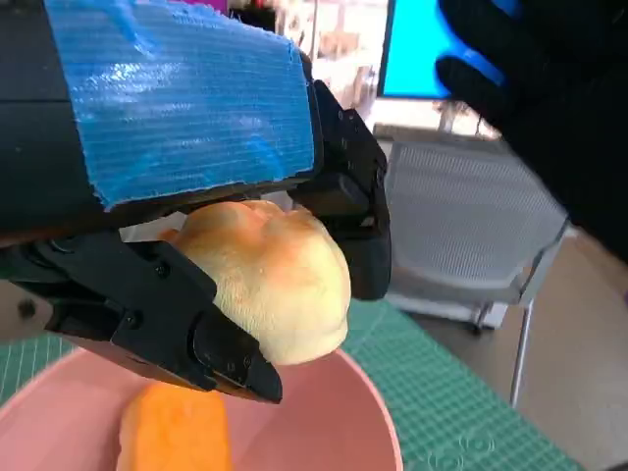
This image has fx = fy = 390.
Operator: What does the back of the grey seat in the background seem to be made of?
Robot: It seems to be made of mesh.
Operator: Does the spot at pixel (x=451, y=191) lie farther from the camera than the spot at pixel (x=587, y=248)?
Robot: No.
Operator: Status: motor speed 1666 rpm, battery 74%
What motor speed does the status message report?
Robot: The motor speed is 1666 rpm.
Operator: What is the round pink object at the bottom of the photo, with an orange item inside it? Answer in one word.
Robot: Bowl
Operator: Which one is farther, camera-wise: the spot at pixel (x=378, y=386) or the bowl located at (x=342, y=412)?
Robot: The spot at pixel (x=378, y=386).
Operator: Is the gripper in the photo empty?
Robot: No, it's holding something
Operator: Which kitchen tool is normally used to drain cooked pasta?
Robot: A colander
